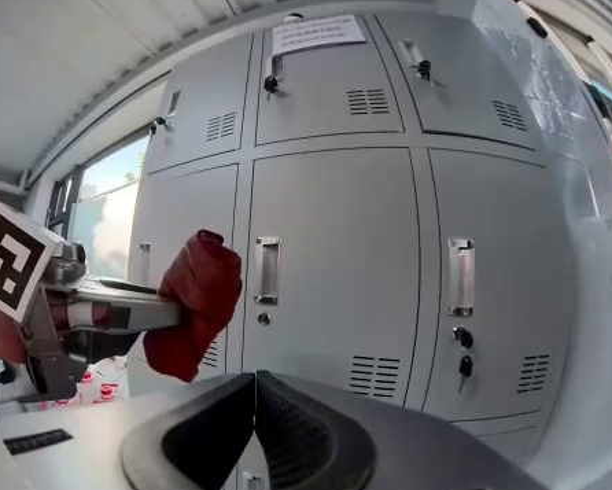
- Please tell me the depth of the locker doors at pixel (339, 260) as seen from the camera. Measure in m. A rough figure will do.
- About 0.30 m
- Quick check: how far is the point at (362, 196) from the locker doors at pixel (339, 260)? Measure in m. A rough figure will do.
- About 0.10 m
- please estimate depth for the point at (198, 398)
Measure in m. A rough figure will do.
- About 0.06 m
